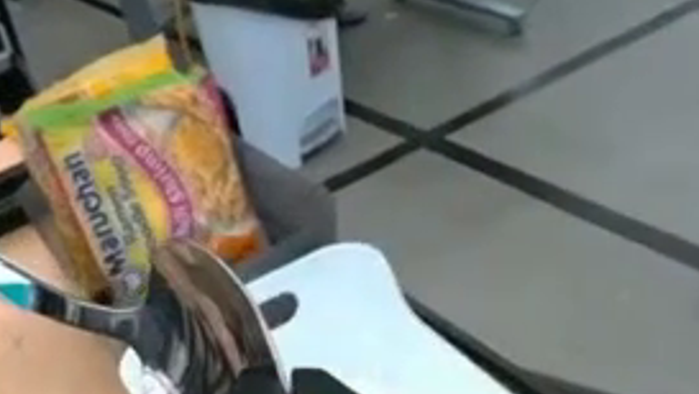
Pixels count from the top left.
Operator: Check the photo: how much farther is point (605, 98) than point (216, 367) in m? Just the number.
Robot: 2.38
Operator: Depth estimate for point (259, 42), please. I need it in m. Just the number.
Robot: 2.15
Operator: What's the distance between point (111, 72) and point (605, 98) in m? Just the number.
Robot: 2.15
Operator: please estimate depth for point (695, 116)
I need it in m. Just the number.
Robot: 2.34
Operator: Checking: how far is point (449, 44) from my camera right now in m? Just the number.
Robot: 2.97
